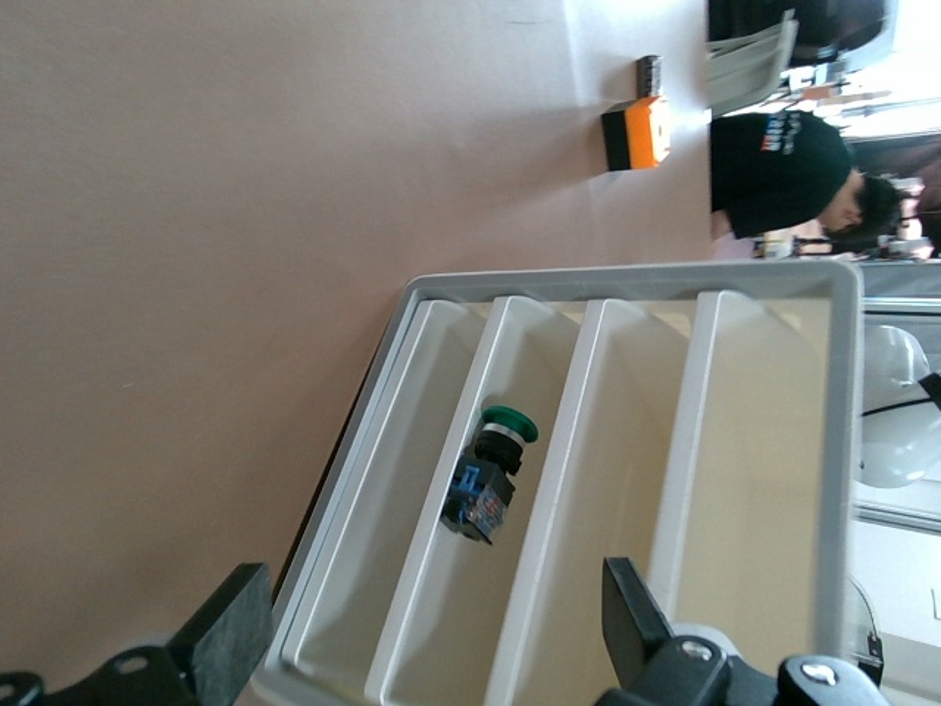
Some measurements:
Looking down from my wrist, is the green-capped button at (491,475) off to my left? no
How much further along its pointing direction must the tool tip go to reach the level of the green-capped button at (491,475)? about 16.5 cm
